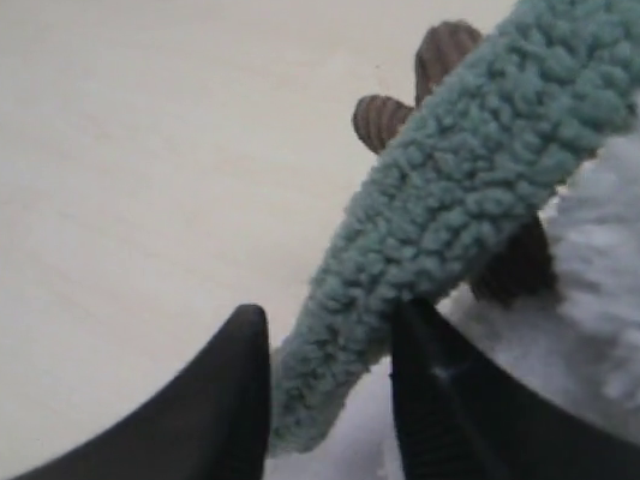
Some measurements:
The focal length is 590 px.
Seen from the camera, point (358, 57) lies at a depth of 32.3cm.
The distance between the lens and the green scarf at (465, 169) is 9.1cm.
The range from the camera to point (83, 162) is 30.9cm.
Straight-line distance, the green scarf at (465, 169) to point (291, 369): 5.5cm.
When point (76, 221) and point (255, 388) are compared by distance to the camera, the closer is point (255, 388).
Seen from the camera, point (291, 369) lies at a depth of 12.1cm.
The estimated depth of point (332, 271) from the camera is 10.9cm.
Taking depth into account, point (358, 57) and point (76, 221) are 17.1cm apart.
